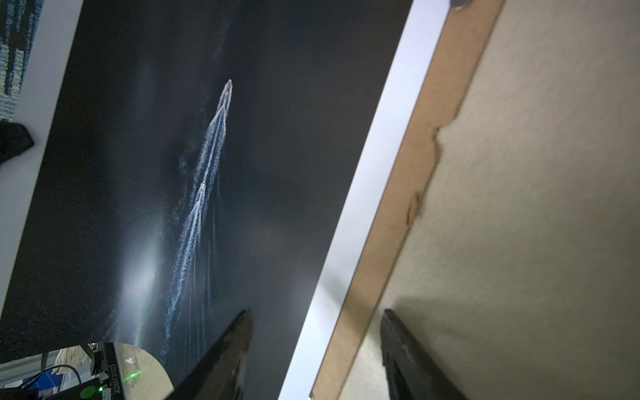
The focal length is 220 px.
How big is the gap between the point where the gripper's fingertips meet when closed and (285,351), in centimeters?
5.1

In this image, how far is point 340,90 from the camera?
0.117 metres

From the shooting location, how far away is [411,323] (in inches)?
3.62

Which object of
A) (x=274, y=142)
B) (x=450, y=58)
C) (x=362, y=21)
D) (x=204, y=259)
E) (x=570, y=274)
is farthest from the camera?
(x=204, y=259)

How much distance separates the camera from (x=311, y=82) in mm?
129

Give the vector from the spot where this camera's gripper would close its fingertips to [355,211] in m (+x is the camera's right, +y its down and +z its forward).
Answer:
(0.020, -0.044, 0.015)

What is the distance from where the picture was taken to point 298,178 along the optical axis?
5.19 inches

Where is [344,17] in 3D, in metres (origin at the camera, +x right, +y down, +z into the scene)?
(0.015, -0.088, 0.118)

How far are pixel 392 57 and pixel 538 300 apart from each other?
101 mm

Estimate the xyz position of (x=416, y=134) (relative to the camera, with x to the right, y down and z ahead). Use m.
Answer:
(0.042, -0.025, 0.094)

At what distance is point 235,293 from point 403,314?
119 mm

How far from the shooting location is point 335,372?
110mm

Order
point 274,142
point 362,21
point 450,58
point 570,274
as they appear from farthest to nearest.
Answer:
point 274,142
point 362,21
point 450,58
point 570,274

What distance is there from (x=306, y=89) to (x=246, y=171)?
2.66 inches

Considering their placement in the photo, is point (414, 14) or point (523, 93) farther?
point (414, 14)

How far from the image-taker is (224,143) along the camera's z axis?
0.583 feet

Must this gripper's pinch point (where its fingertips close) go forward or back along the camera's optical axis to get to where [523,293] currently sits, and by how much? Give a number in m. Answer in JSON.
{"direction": "back", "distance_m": 0.022}

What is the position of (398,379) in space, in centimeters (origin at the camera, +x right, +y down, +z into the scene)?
(2.9, 6.1, 8.1)

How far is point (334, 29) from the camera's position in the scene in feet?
0.398

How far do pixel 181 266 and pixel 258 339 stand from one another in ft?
0.363

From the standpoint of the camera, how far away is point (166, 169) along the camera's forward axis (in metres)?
0.216

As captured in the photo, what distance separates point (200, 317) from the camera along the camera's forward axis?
7.35 inches

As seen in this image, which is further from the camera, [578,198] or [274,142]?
[274,142]

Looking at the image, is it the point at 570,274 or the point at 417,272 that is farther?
the point at 417,272

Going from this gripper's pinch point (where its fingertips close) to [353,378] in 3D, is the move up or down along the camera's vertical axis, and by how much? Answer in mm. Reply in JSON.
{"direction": "down", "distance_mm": 29}

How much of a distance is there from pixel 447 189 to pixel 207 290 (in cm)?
18.5

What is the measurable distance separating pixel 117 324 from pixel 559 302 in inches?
14.24
